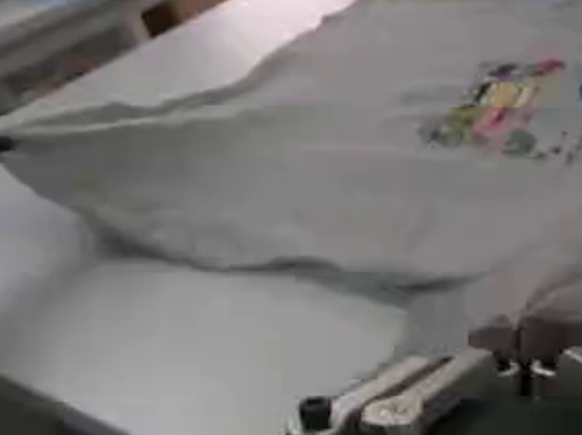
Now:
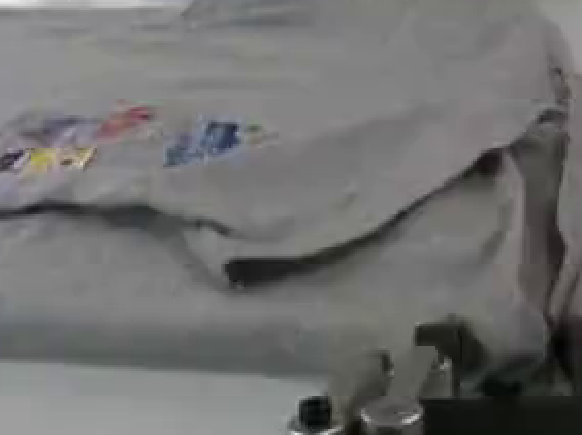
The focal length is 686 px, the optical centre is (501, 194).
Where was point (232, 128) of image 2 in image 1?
out of view
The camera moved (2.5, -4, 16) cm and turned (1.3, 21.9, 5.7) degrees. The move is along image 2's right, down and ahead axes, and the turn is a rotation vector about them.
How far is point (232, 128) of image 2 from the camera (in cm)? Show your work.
In image 1: out of view, so can't triangulate
Estimated depth ≈ 36.8 cm
